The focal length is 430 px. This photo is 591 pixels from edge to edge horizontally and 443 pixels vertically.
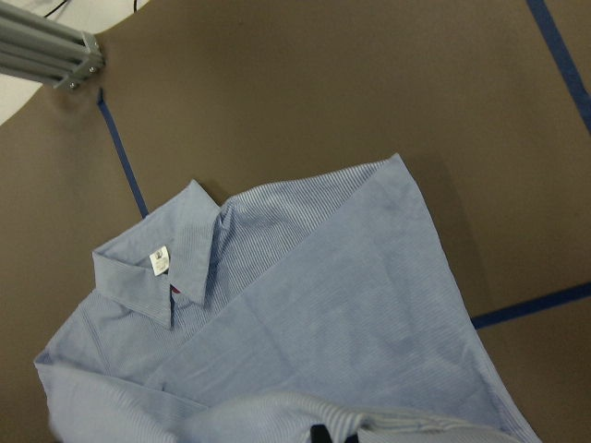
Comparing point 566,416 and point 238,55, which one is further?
point 238,55

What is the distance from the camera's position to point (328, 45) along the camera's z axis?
0.37 meters

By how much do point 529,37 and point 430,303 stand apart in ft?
0.69

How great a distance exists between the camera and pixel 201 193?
42.6 centimetres

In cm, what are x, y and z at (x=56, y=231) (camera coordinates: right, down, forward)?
(-28.9, 1.3, 51.4)

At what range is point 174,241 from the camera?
440 mm

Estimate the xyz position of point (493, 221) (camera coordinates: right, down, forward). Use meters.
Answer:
(0.151, 0.001, 0.327)

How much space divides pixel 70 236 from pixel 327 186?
1.071 ft

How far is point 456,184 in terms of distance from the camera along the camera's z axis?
1.099ft

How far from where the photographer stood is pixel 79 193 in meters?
0.49

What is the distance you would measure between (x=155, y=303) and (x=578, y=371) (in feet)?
1.27

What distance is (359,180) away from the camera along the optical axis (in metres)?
0.36

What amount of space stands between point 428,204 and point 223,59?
0.24 meters

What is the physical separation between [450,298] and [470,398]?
0.08 m

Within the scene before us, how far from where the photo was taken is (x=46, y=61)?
0.42m

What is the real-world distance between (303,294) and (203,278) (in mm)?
109

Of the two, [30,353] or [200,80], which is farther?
[30,353]

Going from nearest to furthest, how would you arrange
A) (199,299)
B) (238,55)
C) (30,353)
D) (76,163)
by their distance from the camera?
(238,55), (199,299), (76,163), (30,353)

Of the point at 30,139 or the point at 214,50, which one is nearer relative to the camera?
the point at 214,50

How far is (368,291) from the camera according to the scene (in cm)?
36.4

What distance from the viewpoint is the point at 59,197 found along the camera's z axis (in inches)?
20.00

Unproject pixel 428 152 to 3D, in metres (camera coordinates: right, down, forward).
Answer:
(0.106, -0.054, 0.341)

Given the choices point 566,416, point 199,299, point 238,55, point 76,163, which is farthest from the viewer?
point 76,163
